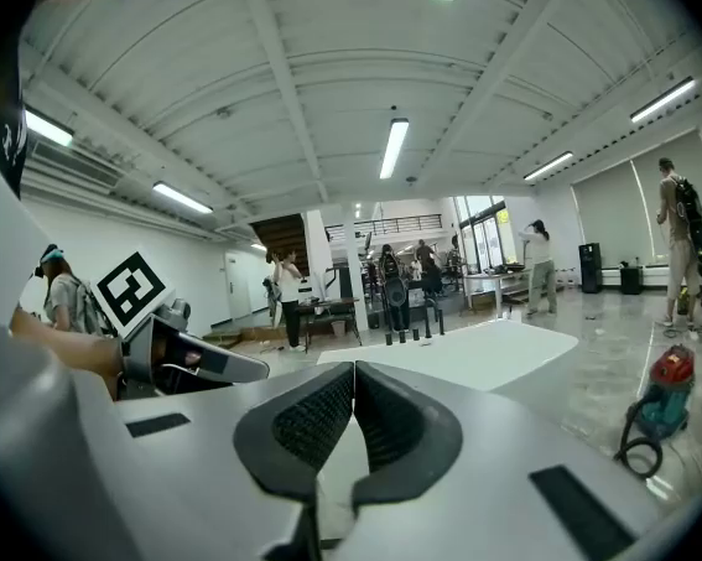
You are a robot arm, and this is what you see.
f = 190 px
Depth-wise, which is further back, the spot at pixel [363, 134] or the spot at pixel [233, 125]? the spot at pixel [363, 134]
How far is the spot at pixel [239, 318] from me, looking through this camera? 17.5 feet
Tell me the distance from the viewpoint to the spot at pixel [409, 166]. 9.9 feet
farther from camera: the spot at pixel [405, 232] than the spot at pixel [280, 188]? yep
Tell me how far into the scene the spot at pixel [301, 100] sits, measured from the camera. 4.8 feet
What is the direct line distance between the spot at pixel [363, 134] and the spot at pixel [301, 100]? 3.1 feet
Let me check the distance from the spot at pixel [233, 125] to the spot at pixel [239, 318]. 17.2 feet
